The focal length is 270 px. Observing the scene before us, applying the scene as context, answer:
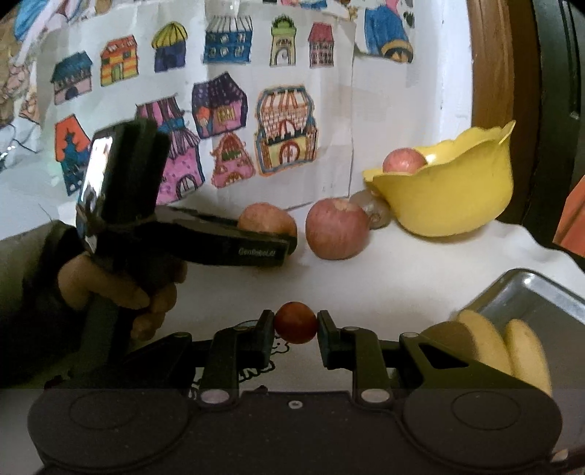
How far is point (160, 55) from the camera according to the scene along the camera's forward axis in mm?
188

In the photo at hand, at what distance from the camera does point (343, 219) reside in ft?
0.887

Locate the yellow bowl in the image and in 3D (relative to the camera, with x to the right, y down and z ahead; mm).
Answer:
(450, 199), at (156, -52, 241)

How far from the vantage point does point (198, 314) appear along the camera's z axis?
0.234 m

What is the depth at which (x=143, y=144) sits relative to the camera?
0.112 m

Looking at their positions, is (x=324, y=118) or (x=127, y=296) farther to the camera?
(x=324, y=118)

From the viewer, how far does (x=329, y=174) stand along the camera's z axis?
34.8 centimetres

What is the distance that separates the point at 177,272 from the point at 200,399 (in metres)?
0.141

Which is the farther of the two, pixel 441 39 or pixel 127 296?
pixel 441 39

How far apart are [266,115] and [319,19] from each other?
14.7 centimetres

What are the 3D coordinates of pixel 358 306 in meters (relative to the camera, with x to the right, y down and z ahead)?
(0.055, 0.049, 0.234)

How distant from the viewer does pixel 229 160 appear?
0.271 meters

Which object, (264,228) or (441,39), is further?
(441,39)

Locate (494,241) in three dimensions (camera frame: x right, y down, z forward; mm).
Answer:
(275, -13, 306)

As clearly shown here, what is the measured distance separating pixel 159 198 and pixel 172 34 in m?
0.173

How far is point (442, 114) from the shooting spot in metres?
0.400

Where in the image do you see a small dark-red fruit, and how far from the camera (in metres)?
(295, 322), 0.127 metres

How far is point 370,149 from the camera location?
366mm

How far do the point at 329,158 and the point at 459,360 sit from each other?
309 millimetres
